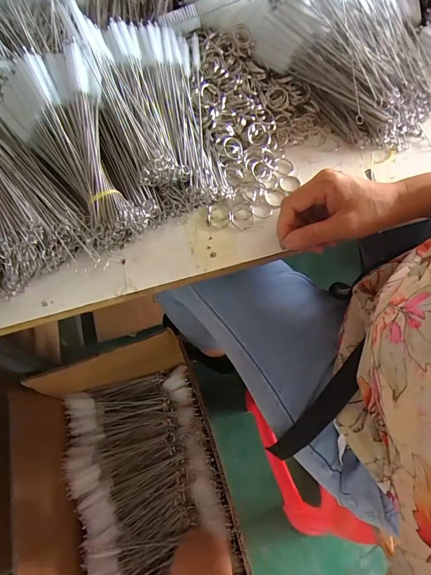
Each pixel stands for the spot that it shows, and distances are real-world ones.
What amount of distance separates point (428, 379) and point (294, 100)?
37.5 centimetres

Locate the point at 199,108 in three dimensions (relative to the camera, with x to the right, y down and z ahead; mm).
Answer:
(-19, -209, 397)

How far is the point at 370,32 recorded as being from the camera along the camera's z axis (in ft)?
1.310

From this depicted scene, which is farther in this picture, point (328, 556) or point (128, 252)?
point (328, 556)

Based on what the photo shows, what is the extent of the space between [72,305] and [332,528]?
2.218ft

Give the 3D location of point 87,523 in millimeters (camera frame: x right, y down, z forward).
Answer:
(-235, 433, 622)

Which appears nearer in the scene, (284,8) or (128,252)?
(128,252)

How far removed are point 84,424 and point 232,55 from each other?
693mm

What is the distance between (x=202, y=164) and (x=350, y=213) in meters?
0.162

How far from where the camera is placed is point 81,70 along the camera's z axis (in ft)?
1.118

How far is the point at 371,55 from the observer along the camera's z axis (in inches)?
15.29

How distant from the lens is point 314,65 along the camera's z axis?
409 mm

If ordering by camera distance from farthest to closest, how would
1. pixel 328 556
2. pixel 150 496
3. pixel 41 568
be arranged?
pixel 328 556, pixel 150 496, pixel 41 568

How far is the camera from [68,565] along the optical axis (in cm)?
55.1

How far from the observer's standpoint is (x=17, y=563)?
0.473 meters

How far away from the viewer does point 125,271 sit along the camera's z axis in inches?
13.49

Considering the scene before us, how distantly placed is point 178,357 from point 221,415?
290 mm

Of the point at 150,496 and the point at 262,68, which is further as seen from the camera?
the point at 150,496

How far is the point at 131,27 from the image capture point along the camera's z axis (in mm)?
388

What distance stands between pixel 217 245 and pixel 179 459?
53.5 centimetres

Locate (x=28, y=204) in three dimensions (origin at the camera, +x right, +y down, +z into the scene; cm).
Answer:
(-18.1, -8.0, 32.8)

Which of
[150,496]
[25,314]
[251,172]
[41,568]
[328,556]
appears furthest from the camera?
[328,556]

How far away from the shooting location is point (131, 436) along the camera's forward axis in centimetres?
70.3
